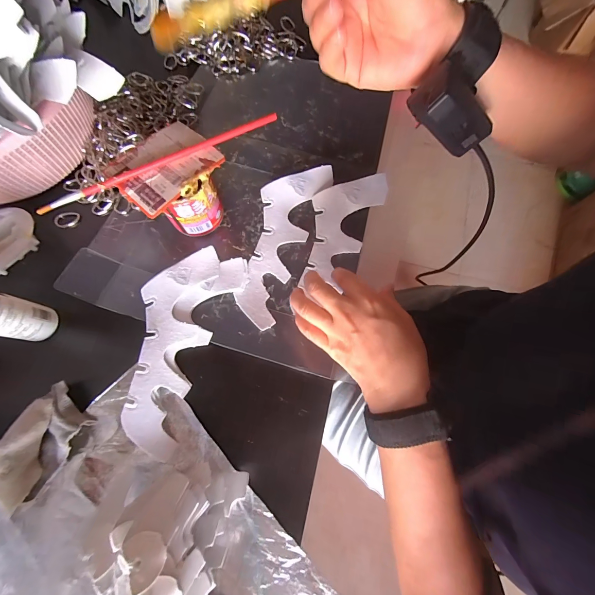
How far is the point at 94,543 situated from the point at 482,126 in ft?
1.511

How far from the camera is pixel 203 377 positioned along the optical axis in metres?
0.306

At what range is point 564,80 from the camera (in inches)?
8.75

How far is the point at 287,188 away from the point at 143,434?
0.311 metres

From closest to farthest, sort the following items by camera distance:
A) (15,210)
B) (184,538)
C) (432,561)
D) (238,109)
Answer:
(432,561) → (184,538) → (15,210) → (238,109)

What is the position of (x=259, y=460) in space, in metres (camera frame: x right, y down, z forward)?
(-0.037, 0.159, 0.284)

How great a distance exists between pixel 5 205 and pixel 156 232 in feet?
0.578

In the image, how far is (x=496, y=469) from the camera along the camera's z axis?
237mm

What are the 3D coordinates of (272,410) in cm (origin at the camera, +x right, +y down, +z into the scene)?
(-2.6, 11.7, 30.0)

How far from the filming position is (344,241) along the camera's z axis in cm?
34.9

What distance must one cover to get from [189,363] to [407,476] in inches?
8.86

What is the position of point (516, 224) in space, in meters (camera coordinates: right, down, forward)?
(1.338, -0.445, 1.774)

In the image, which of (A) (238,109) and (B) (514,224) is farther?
(B) (514,224)

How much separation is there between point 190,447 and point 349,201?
0.323 meters

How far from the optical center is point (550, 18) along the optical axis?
131.8 centimetres

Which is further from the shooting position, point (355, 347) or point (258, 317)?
point (258, 317)

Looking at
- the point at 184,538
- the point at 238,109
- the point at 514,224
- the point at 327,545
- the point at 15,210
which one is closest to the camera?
the point at 184,538

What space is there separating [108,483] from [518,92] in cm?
49.2

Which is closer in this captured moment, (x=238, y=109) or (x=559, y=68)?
(x=559, y=68)

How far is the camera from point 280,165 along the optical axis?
381 millimetres

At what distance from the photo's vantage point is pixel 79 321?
0.342 metres

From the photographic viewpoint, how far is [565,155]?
0.266 meters

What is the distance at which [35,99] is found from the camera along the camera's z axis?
273 millimetres
